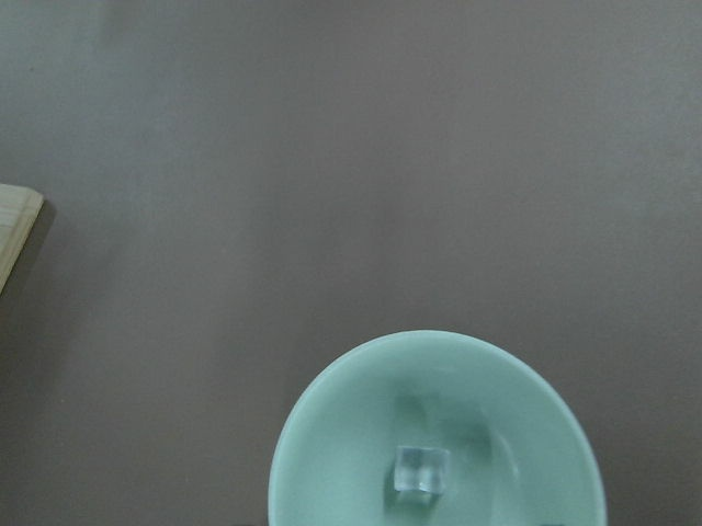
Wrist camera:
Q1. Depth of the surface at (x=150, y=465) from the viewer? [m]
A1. 0.30 metres

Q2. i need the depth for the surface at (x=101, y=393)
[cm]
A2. 32 centimetres

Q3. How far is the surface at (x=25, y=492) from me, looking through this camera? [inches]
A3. 12 inches

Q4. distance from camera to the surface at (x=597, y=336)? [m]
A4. 0.26 metres

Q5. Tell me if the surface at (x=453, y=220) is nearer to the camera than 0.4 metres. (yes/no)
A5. yes

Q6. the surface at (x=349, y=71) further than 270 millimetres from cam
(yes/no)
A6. yes

